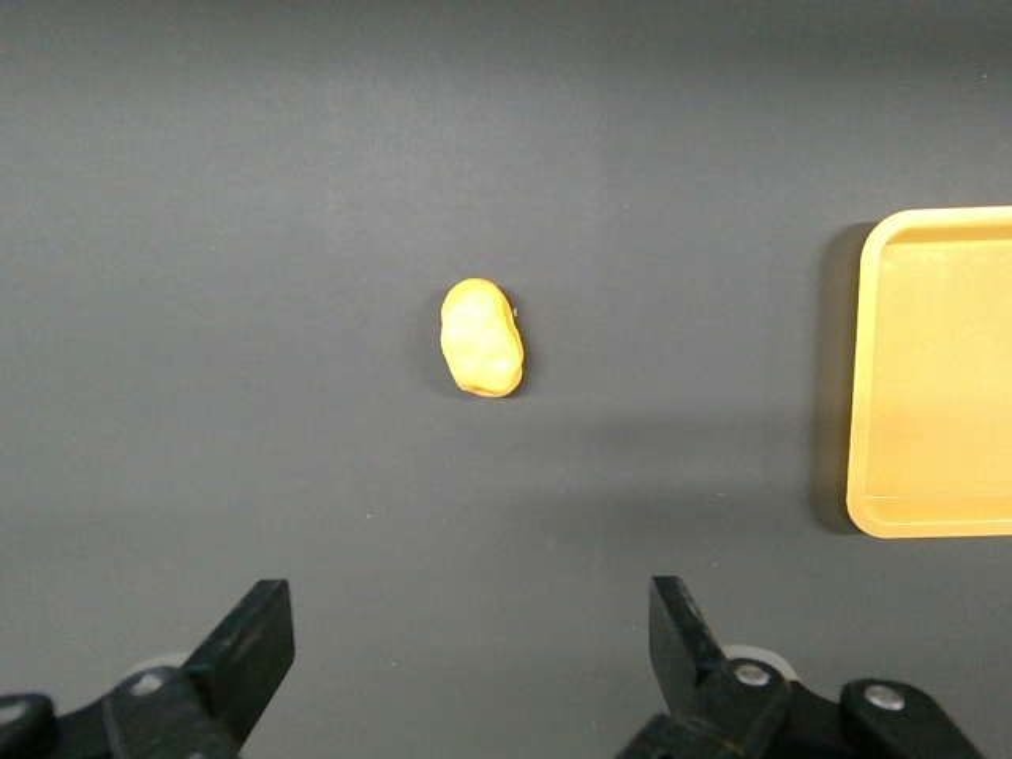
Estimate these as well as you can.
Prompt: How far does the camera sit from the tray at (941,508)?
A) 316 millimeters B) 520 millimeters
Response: B) 520 millimeters

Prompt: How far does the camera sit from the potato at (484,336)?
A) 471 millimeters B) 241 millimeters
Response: A) 471 millimeters

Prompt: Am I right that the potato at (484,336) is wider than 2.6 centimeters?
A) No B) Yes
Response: B) Yes

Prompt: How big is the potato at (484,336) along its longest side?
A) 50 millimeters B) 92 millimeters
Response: B) 92 millimeters

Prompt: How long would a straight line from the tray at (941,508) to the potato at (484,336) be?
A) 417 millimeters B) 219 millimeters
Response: A) 417 millimeters

